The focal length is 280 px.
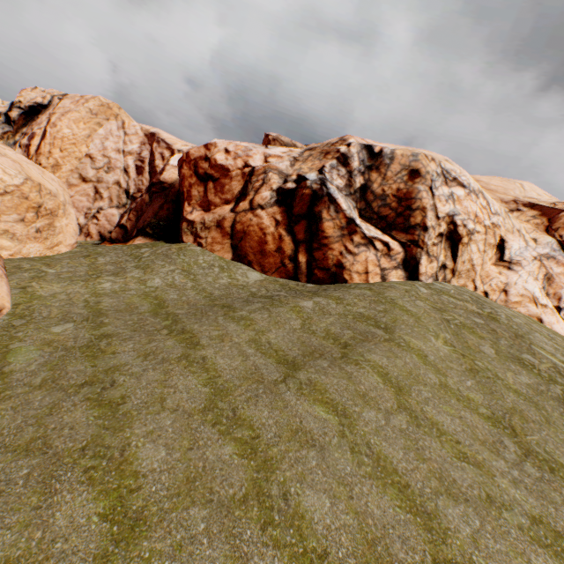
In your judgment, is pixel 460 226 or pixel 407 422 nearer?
pixel 407 422

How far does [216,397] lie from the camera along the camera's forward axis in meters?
9.48

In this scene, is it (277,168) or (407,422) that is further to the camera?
(277,168)

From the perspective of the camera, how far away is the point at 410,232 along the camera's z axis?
75.7 ft

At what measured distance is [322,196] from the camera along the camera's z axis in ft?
74.8

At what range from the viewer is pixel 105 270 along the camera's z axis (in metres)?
21.2

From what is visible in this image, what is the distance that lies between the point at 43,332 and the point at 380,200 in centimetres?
2450

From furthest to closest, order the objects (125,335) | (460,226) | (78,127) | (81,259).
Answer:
(78,127), (460,226), (81,259), (125,335)

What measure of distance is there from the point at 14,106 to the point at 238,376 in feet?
275

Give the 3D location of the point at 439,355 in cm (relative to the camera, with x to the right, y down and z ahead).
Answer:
(784, 367, 1406)

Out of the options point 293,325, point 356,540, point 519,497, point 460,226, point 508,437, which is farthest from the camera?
point 460,226

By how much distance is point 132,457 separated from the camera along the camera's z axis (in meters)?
7.01

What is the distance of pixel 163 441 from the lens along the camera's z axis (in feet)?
24.8

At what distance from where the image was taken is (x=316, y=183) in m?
23.6

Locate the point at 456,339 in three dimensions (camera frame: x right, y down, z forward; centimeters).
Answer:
(997, 329, 1608)

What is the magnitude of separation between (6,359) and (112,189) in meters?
49.8

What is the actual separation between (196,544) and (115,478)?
2433 millimetres

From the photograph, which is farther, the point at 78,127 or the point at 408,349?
the point at 78,127

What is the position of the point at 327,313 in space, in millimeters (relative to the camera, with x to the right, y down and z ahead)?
(2666, 1837, 16562)

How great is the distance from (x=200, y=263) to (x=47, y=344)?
13.3 metres

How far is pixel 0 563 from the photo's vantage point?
4.83 m

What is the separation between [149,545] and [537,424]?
45.4 feet

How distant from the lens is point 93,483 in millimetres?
6297
